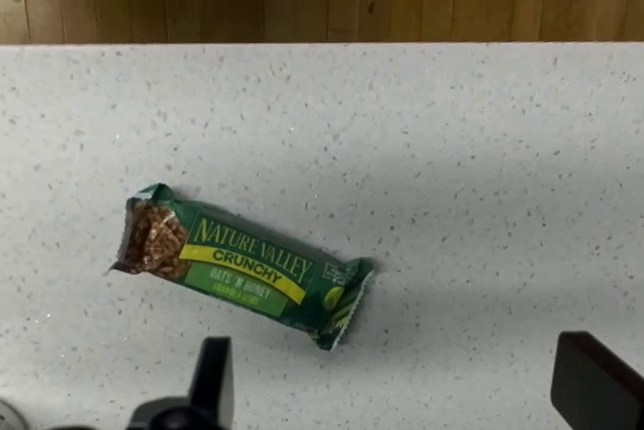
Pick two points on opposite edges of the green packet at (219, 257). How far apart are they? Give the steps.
Actual span ≈ 12.8 cm
Opposite edges: (127, 223), (354, 307)
Span in pixels = √((354 − 127)² + (307 − 223)²) = 242 px
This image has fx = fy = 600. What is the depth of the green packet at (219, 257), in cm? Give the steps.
Depth = focal length × actual span / span in pixels = 600 × 12.8 / 242 = 31.7 cm
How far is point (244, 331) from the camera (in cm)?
33.7
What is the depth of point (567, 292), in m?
0.355
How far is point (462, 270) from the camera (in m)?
0.341
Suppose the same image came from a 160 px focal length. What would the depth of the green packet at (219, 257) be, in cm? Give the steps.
Depth = focal length × actual span / span in pixels = 160 × 12.8 / 242 = 8.5 cm
